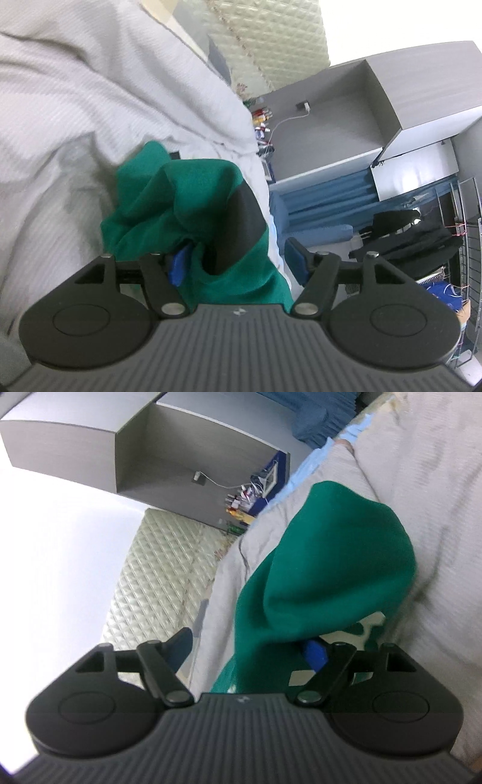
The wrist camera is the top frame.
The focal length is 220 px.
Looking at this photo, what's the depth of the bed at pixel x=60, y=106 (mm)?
Around 183 mm.
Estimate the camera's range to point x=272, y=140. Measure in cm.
Around 158.4 cm.
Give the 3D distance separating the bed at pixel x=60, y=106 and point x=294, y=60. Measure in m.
Around 1.015 m.
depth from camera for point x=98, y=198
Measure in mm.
Around 240 mm.
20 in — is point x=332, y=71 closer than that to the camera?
No.
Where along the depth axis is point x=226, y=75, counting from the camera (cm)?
Around 68.7 cm.
